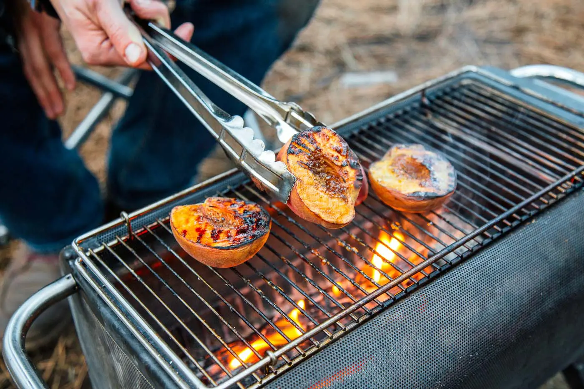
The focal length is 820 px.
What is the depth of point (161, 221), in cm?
64.6
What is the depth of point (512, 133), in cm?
77.0
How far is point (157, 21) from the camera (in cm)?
68.2
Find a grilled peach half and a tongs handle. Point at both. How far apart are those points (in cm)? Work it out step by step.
Grilled peach half: pixel (323, 176), depth ~ 60.3 cm
Tongs handle: pixel (224, 126), depth ~ 58.3 cm
Gap in the image plane ~ 7.9 cm
Depth gap = 60.3 - 58.3 = 2.0 cm
Total distance = sqrt(gap in the image plane**2 + depth gap**2) = sqrt(7.9**2 + 2.0**2) = 8.1 cm
